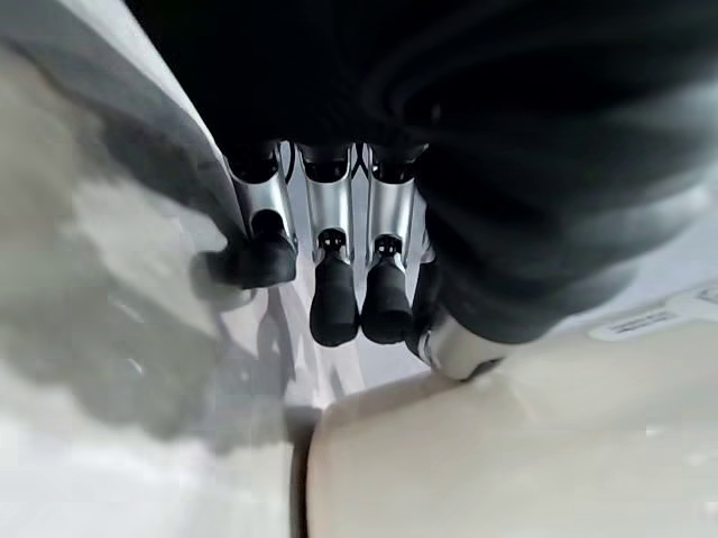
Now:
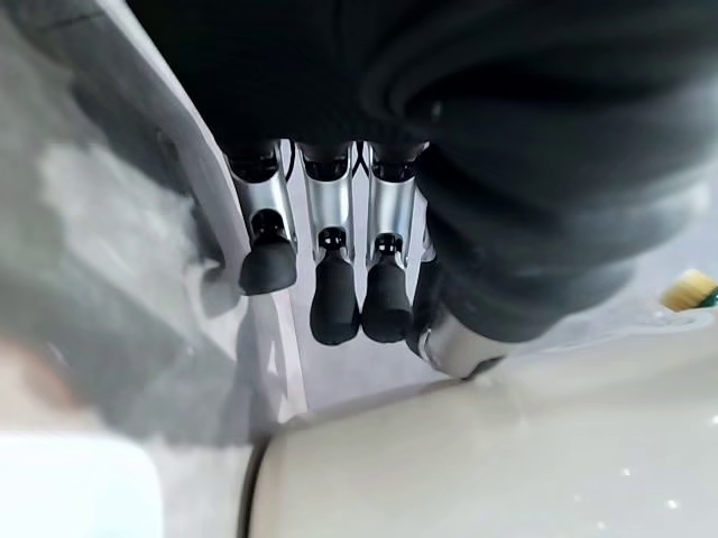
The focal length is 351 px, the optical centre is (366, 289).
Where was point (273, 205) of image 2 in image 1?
on the gripper
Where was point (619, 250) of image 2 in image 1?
on the gripper
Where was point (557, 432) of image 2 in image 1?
out of view
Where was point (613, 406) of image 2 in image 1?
out of view
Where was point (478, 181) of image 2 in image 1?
on the gripper
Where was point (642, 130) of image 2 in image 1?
on the gripper
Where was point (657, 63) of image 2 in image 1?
on the gripper
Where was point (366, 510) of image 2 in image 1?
out of view
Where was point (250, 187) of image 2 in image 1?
on the gripper
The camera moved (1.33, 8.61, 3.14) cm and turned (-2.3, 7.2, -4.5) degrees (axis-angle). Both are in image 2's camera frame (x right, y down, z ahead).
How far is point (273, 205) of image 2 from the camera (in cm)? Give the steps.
Match in image 1: it moves with the camera, so can't triangulate
Depth by eye ≈ 12.2 cm
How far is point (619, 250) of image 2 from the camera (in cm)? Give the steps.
Match in image 1: it moves with the camera, so can't triangulate
Depth by eye ≈ 6.0 cm
